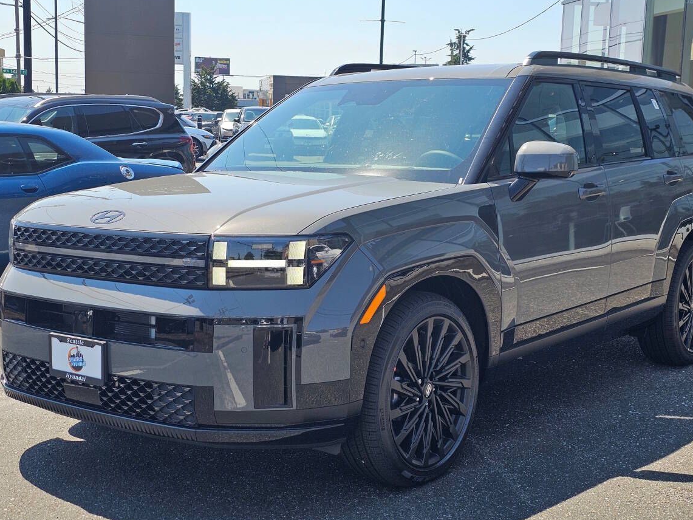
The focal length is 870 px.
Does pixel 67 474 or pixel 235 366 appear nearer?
pixel 235 366

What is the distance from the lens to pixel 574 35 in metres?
23.8

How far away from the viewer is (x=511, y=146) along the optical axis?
13.7ft

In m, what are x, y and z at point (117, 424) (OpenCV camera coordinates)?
(-0.87, 0.62, 3.29)

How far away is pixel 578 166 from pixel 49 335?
8.45ft

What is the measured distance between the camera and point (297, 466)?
3853mm

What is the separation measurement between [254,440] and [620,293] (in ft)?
8.32

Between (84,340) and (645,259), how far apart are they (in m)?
3.24

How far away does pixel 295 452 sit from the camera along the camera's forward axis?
4.03m

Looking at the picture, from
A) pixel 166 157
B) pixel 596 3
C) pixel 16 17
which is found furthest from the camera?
pixel 16 17

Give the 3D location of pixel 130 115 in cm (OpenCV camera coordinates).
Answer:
(-332, -223, 1338)

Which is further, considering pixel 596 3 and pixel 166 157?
pixel 596 3

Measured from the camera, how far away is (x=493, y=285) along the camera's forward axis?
3851 millimetres

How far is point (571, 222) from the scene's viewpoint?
14.2 ft

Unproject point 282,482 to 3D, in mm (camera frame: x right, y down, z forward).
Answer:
(-271, 945, 3683)

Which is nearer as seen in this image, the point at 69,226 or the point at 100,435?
the point at 69,226

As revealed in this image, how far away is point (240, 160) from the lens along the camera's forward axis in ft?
15.5

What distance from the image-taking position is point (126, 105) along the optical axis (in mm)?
13289

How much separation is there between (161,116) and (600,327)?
34.3 feet

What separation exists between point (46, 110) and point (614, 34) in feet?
49.7

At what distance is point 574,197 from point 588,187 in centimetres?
16

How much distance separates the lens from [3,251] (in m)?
7.41

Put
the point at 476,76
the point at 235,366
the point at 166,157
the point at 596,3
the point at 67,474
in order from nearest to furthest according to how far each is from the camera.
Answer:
the point at 235,366 → the point at 67,474 → the point at 476,76 → the point at 166,157 → the point at 596,3
